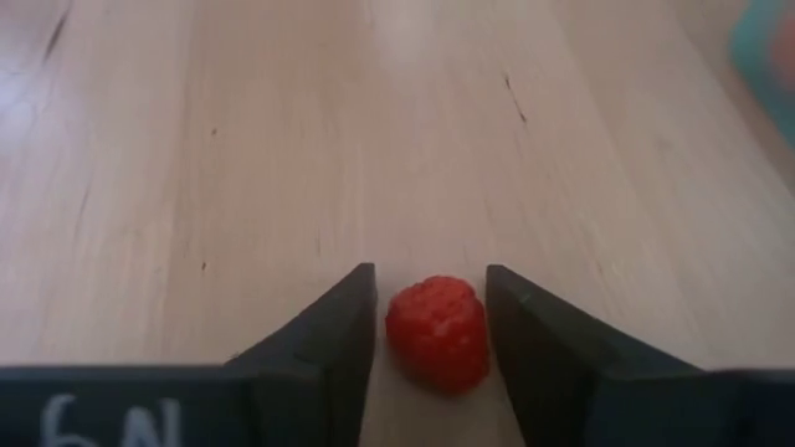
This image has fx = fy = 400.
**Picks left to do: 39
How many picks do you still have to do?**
I have 39 picks left to do.

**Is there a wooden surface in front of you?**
Yes, there is a pale wooden surface in front of you.

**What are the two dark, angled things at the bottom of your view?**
They are the fingers of your gripper.

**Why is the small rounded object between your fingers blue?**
It's red, not blue.

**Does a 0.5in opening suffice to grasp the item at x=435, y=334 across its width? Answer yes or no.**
no

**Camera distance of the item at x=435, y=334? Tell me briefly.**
Approximately 3.6in.

